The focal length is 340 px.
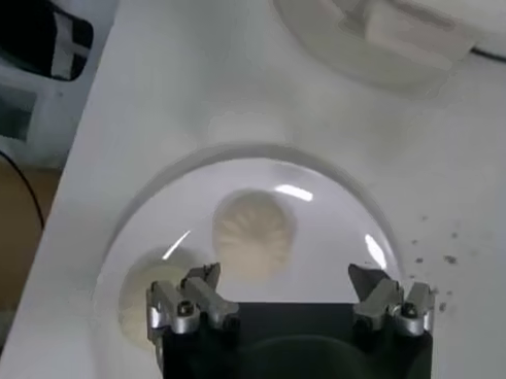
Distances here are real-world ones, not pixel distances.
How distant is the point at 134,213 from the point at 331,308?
0.776 feet

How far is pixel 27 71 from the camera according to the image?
0.835 metres

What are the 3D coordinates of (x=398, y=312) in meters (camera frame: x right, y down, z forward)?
(0.067, 0.056, 0.151)

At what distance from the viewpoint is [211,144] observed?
37.8 centimetres

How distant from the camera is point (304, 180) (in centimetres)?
36.0

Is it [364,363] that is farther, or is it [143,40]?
[143,40]

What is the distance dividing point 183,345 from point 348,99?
0.348 metres

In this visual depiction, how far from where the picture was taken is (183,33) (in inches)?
15.33

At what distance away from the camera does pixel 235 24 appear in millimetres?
398

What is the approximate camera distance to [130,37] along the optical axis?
1.252ft

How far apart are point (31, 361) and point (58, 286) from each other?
2.87 inches

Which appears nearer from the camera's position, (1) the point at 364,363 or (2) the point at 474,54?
(1) the point at 364,363

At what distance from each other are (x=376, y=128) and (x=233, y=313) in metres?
0.327

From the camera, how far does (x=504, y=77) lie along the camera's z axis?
43.3 cm

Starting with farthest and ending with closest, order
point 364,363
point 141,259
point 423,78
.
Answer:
point 423,78, point 141,259, point 364,363

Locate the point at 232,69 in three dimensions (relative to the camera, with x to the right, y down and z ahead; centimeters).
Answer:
(-2.3, -13.8, 39.1)

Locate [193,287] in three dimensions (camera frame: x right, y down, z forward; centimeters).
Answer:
(-3.0, 4.9, 17.0)

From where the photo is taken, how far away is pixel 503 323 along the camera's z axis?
0.395 m

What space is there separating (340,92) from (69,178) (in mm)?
317

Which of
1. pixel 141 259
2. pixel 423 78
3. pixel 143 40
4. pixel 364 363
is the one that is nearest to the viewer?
pixel 364 363

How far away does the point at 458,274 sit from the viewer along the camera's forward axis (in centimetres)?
39.5

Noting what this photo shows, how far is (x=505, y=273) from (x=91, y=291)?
18.97 inches
